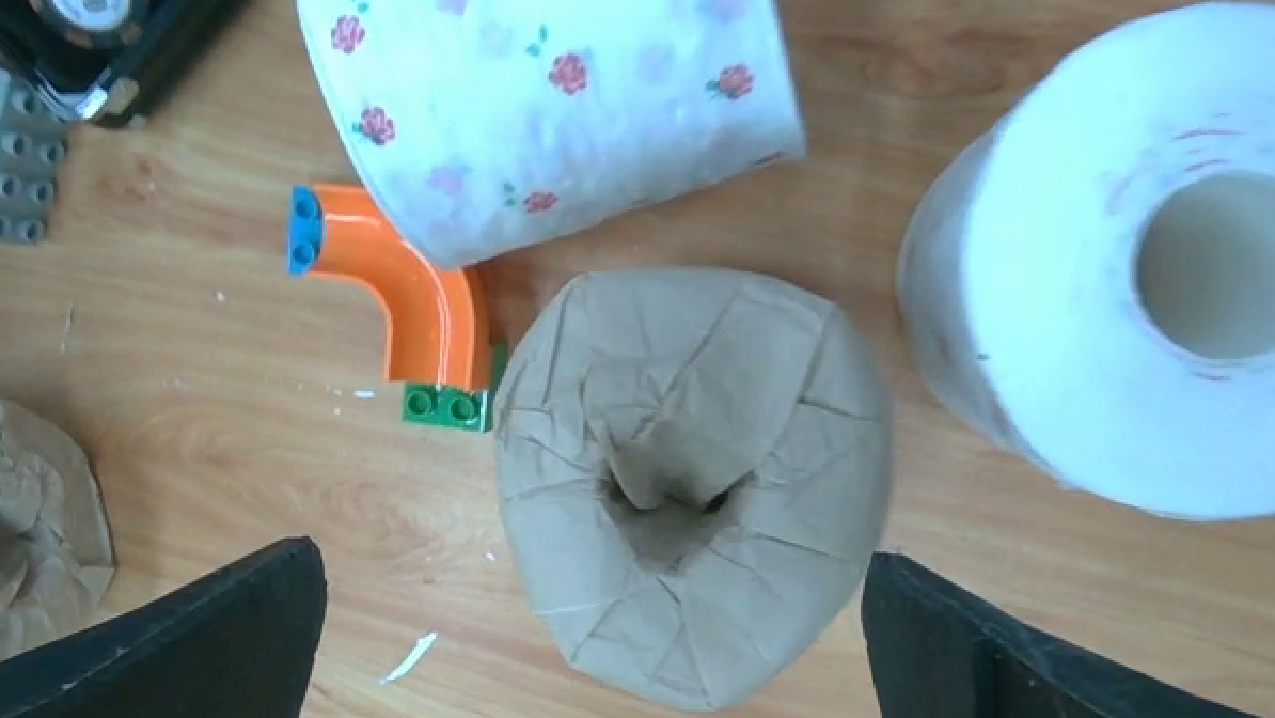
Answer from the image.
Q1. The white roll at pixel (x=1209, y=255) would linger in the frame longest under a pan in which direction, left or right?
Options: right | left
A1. right

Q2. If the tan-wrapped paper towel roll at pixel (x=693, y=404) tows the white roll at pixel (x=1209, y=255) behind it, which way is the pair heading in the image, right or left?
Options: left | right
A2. left

